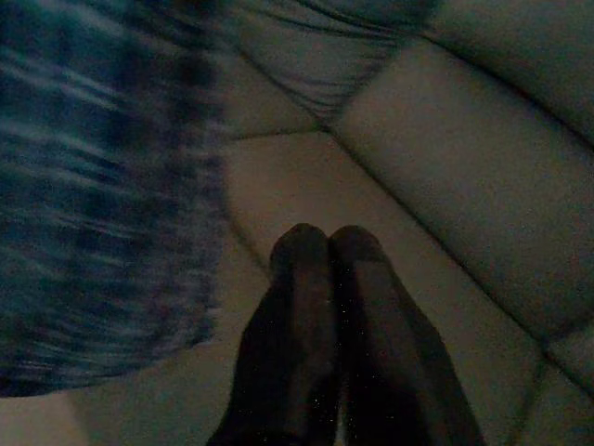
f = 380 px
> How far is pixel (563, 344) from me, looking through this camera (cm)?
about 56.4 centimetres
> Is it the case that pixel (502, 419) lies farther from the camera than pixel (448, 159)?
no
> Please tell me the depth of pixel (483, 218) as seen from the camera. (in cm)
about 60.2 centimetres
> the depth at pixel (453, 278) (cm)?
about 59.6 centimetres
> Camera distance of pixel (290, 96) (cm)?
about 75.0 centimetres
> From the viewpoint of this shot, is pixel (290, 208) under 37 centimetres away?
no
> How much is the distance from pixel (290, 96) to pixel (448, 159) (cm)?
about 32.9 centimetres
